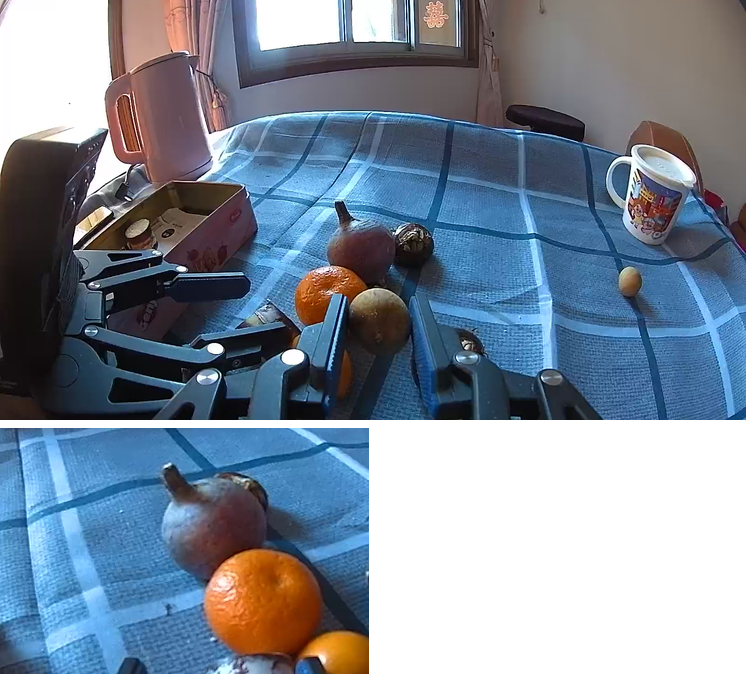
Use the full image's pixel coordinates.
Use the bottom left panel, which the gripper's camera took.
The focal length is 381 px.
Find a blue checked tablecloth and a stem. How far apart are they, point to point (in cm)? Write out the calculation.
Blue checked tablecloth: pixel (79, 468), depth ~ 25.7 cm
Stem: pixel (178, 483), depth ~ 16.6 cm
Offset in the image plane ~ 9.0 cm
Depth offset = 25.7 - 16.6 = 9.1 cm
Straight-line distance = sqrt(offset in the image plane**2 + depth offset**2) = sqrt(9.0**2 + 9.1**2) = 12.8 cm
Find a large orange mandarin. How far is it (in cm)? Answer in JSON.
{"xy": [263, 602], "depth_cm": 13.8}
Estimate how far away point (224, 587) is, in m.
0.145
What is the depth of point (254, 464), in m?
0.276
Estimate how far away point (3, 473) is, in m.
0.262
